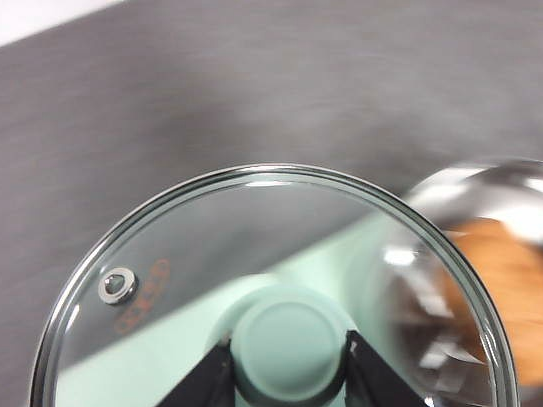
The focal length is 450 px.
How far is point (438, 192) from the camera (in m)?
0.245
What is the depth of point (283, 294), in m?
0.116
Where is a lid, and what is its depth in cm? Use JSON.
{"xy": [149, 315], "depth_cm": 15.9}
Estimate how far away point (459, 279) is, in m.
0.168
